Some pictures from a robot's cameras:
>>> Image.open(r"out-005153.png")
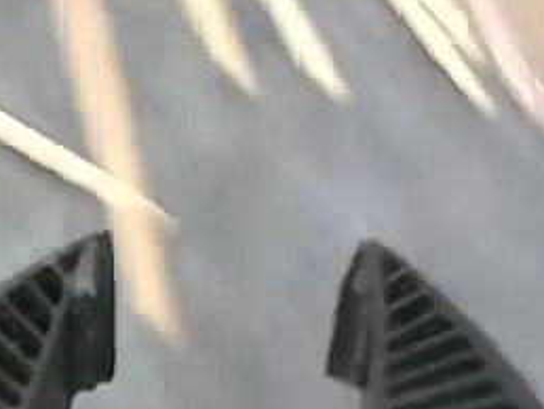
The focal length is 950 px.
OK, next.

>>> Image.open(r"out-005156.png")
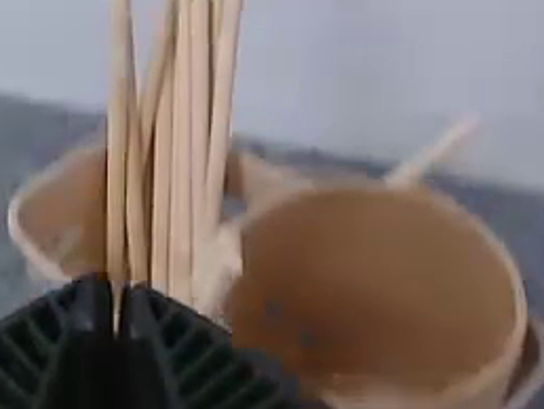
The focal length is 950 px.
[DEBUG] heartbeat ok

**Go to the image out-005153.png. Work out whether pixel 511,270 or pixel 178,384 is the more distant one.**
pixel 511,270

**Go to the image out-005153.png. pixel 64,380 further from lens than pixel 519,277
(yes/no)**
no

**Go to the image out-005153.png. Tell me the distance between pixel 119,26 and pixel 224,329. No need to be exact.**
7 cm

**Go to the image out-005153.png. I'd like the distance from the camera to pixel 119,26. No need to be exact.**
21 cm

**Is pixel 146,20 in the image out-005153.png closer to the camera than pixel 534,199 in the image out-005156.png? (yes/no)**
yes

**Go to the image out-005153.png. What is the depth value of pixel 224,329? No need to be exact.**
20 cm

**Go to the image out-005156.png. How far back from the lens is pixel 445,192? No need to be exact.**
52 cm

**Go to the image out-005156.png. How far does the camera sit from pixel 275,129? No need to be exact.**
55 cm

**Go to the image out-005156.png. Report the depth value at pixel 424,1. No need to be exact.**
47 cm

